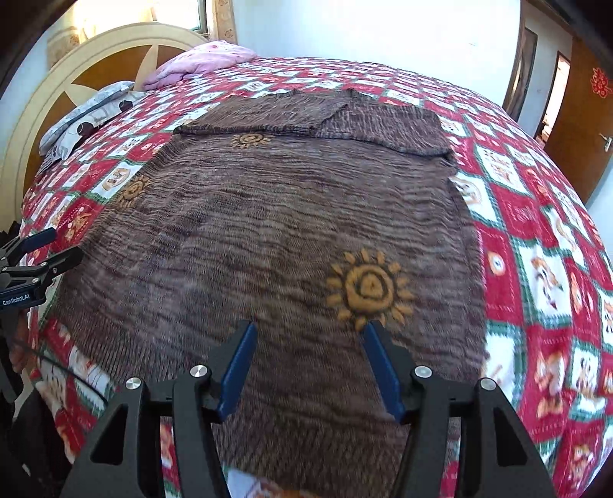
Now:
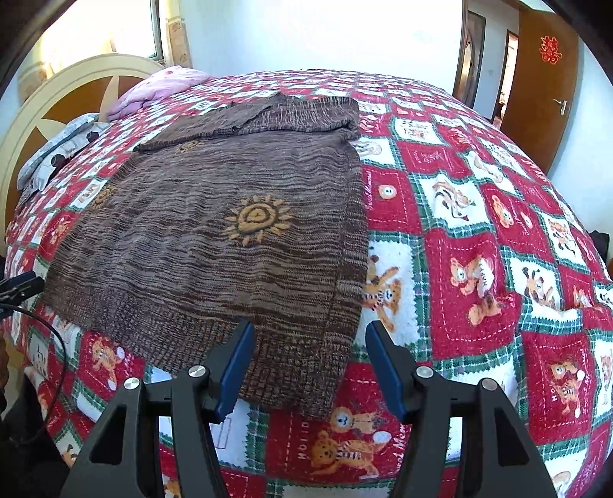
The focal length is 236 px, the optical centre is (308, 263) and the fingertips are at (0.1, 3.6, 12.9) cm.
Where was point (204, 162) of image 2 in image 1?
[278, 171]
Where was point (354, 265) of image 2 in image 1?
[474, 369]
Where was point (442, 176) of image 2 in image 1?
[539, 248]
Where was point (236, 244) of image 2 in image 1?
[348, 328]
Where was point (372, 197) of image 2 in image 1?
[485, 272]
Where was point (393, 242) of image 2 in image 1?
[502, 335]
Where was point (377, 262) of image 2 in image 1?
[489, 360]
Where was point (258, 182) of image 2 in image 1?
[362, 226]
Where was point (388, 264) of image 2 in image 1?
[496, 362]
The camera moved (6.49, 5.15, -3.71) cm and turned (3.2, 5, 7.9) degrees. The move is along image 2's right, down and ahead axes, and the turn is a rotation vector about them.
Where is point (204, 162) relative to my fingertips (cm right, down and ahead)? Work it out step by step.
Match in image 1: (278, 171)
Lens distortion: too large to triangulate
Estimated depth ≈ 23.3 cm
Right of the camera ≈ -11.9 cm
Down from the camera ≈ -11.6 cm
Offset = (right, down, depth) - fingertips = (-11.9, -11.6, 23.3) - (0.1, 3.6, 12.9) = (-12.0, -15.2, 10.4) cm
Would closing now pinch that exact spot? no
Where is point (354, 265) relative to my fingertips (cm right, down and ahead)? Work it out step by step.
Match in image 1: (474, 369)
Lens distortion: too large to triangulate
Estimated depth ≈ 14.3 cm
Right of the camera = (x - centre x) * depth / focal length = (354 - 308) * 14.3 / 236 = 2.8 cm
Down from the camera = (y - centre y) * depth / focal length = (265 - 263) * 14.3 / 236 = 0.1 cm
Offset = (right, down, depth) - fingertips = (2.8, 0.1, 14.3) - (0.1, 3.6, 12.9) = (2.7, -3.5, 1.4) cm
Would closing now pinch that exact spot? no
